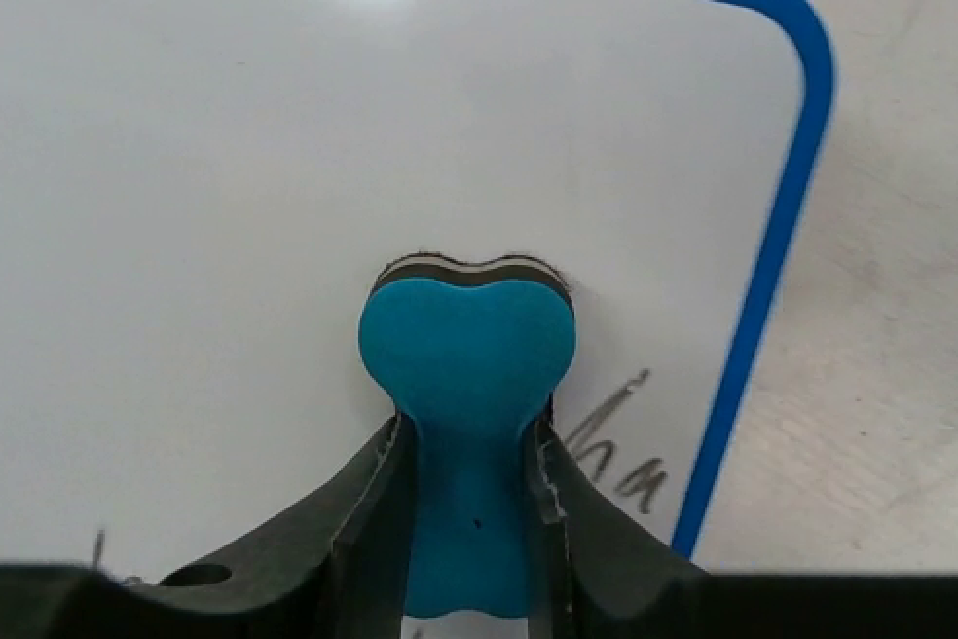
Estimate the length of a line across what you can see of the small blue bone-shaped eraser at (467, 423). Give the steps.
True size: about 6.9 cm
Edge pixels: (467, 265), (467, 608)
Apparent size = 608 - 265 = 343 px
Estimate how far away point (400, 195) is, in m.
0.146
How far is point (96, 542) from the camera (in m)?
0.175
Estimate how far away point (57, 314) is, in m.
0.157
